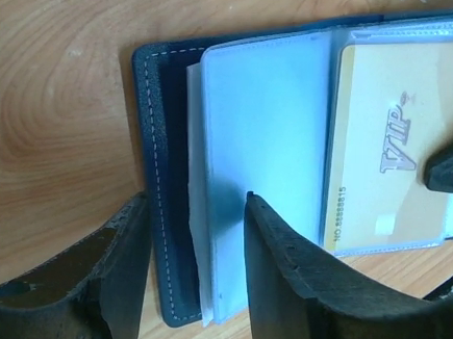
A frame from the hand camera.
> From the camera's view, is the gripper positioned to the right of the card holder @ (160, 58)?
Yes.
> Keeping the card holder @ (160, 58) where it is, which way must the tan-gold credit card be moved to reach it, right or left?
Left.
